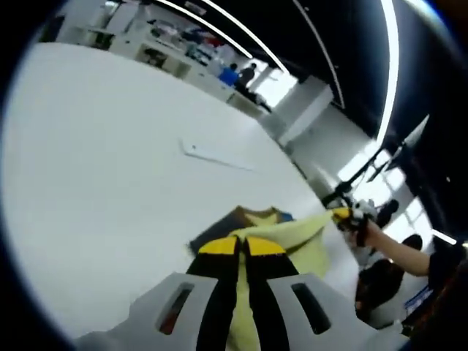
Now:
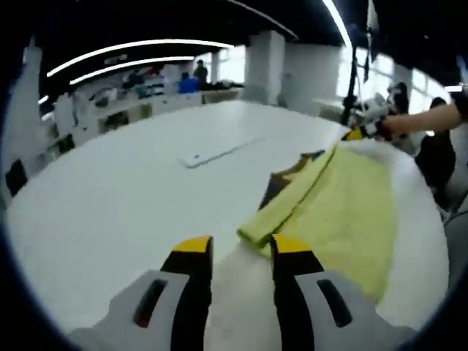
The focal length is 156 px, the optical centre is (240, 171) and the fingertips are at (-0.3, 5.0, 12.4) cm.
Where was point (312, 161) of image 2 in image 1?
[278, 218]
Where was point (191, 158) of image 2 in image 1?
[189, 145]
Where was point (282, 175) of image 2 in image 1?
[246, 212]
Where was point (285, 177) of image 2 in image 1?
[247, 216]
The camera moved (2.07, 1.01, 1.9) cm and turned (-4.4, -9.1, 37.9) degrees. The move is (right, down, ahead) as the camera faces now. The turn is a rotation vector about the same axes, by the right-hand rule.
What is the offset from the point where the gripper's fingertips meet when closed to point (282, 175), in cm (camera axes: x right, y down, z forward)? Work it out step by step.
Same point in image 1: (246, 212)
Lens distortion: small
Without the rotation = (246, 212) rotated by (4.4, 9.1, -37.9) degrees = (290, 181)
Disparity in x = 290 − 282 = 8 px, too small to triangulate
Depth by eye ≈ 24.2 cm
Right of the camera ≈ 6.7 cm
Down from the camera ≈ 0.6 cm
From the fingertips = (right, down, depth) − fingertips = (6.7, 0.6, 24.2) − (-0.3, 5.0, 12.4) = (7.0, -4.4, 11.8) cm
Between the fingers? no
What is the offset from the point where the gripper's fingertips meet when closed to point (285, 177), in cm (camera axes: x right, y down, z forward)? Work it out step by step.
Same point in image 1: (247, 216)
Lens distortion: small
Without the rotation = (247, 216) rotated by (4.4, 9.1, -37.9) degrees = (293, 183)
Disparity in x = 293 − 285 = 8 px, too small to triangulate
Depth by eye ≈ 23.6 cm
Right of the camera ≈ 7.1 cm
Down from the camera ≈ 0.9 cm
From the fingertips = (right, down, depth) − fingertips = (7.1, 0.9, 23.6) − (-0.3, 5.0, 12.4) = (7.4, -4.1, 11.2) cm
Between the fingers? no
